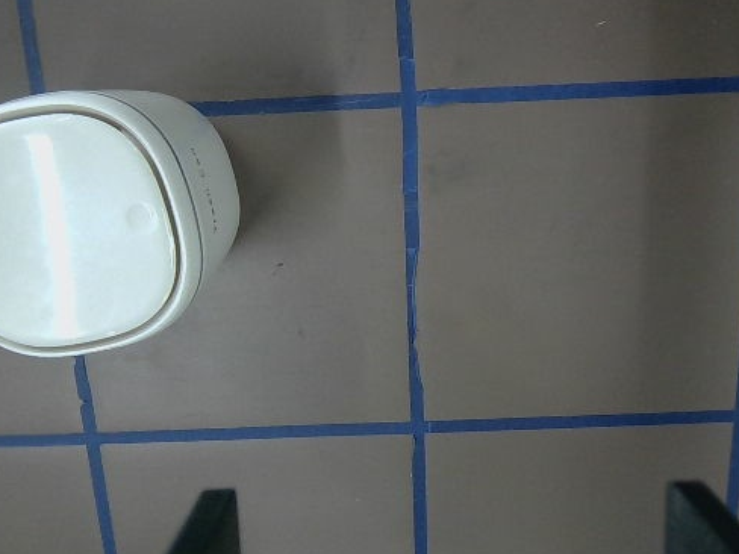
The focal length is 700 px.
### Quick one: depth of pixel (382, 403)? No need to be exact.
Estimated at 52 centimetres.

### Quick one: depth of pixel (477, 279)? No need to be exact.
Estimated at 49 centimetres.

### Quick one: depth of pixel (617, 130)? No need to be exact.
Estimated at 46 centimetres.

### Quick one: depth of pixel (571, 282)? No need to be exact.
Estimated at 49 centimetres.

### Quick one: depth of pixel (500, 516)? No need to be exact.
Estimated at 55 centimetres.

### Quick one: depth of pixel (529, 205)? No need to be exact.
Estimated at 48 centimetres.

